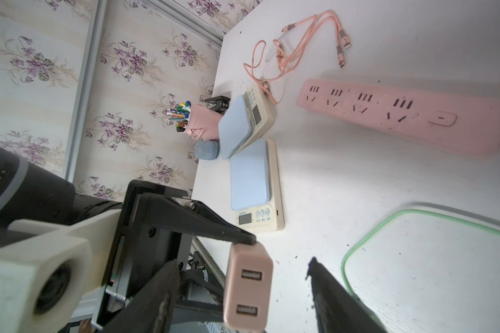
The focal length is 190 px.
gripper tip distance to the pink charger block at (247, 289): 2 cm.
